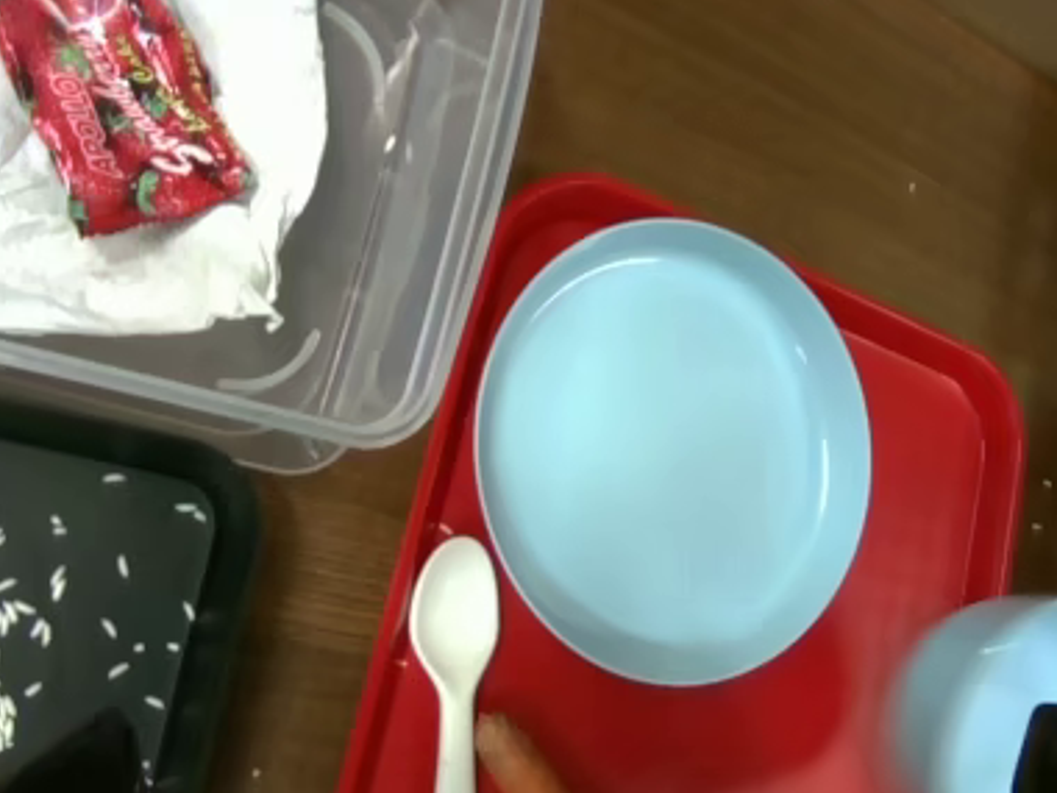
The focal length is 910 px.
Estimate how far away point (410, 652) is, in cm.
32.1
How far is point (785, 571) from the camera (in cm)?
39.4
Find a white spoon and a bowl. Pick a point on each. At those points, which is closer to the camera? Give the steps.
White spoon: at (457, 582), depth: about 32.5 cm
Bowl: at (674, 413), depth: about 37.9 cm
Depths: 32.5 < 37.9
Answer: white spoon
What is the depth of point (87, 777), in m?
0.086
